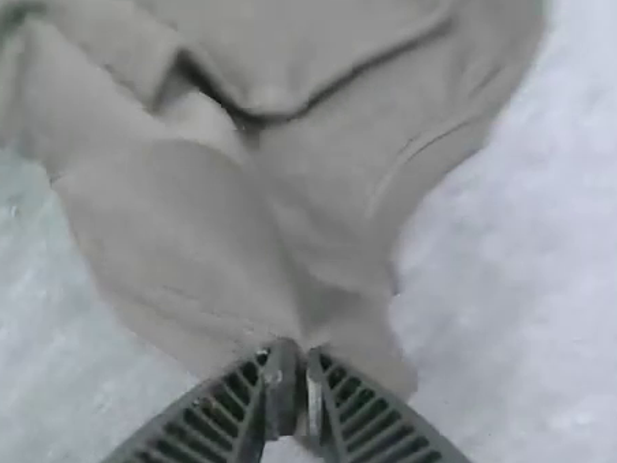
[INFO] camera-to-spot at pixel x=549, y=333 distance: 13.8 inches
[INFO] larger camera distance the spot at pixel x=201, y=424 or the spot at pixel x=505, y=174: the spot at pixel x=505, y=174
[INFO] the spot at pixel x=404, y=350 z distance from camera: 12.7 inches
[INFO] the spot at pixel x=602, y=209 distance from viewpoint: 14.5 inches
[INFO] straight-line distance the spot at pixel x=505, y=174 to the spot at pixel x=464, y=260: 2.2 inches
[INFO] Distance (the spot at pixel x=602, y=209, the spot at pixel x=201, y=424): 13.6 inches
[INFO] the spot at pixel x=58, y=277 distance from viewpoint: 10.9 inches
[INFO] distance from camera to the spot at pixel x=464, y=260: 13.4 inches
